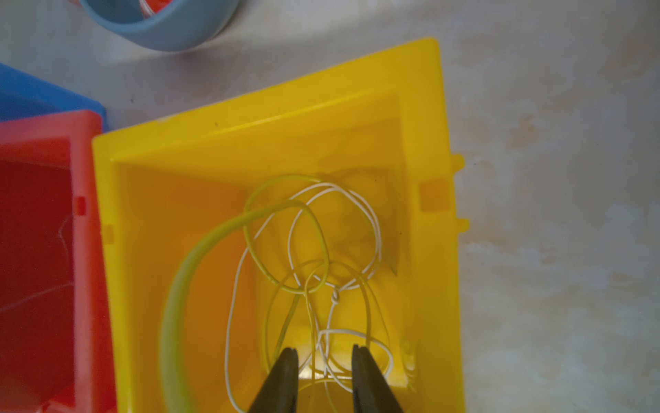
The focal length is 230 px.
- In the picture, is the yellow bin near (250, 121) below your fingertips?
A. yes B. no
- B
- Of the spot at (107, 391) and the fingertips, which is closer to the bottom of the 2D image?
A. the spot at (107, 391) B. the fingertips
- A
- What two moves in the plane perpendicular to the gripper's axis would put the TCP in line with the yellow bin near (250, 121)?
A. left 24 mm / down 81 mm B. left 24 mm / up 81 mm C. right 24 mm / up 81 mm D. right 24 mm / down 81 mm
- B
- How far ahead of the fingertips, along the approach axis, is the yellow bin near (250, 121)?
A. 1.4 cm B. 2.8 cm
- A
